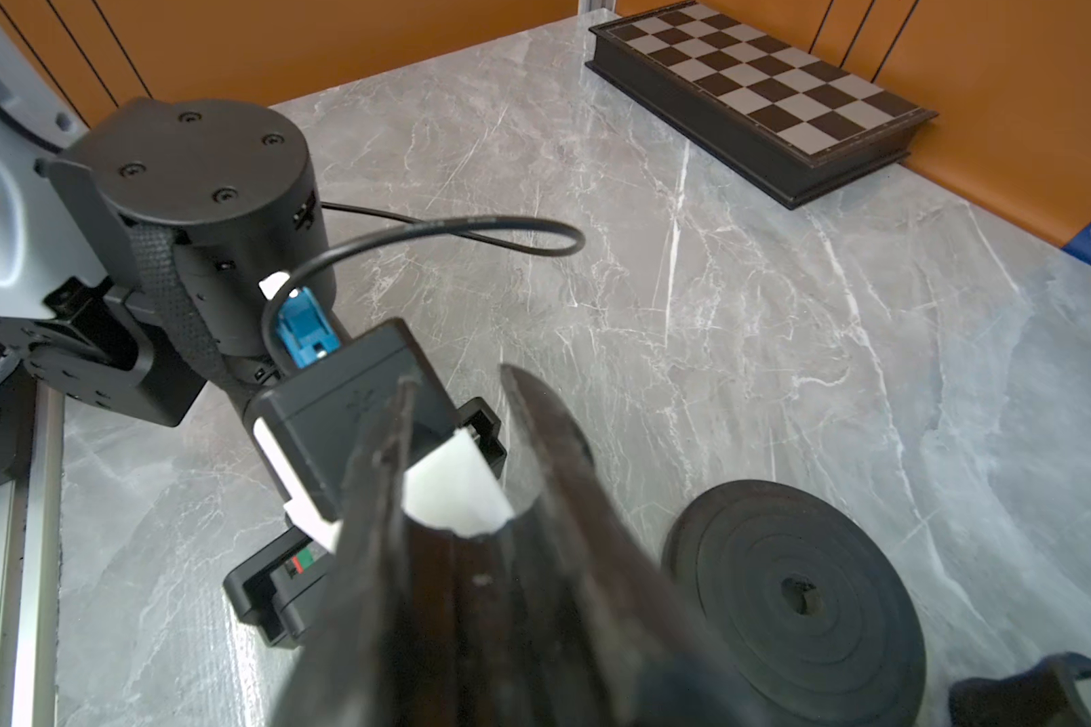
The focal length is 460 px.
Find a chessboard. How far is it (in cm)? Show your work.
Position in the image: (689, 60)
Edge pixels: (595, 33), (876, 166)
Size in the image = √((876 - 595)² + (166 - 33)²) = 311 px
Real size ≈ 31.7 cm
Depth = focal length × real size / size in the image = 460 × 31.7 / 311 = 46.9 cm
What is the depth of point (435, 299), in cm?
35.1
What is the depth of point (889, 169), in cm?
42.3
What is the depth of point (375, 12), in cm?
57.0
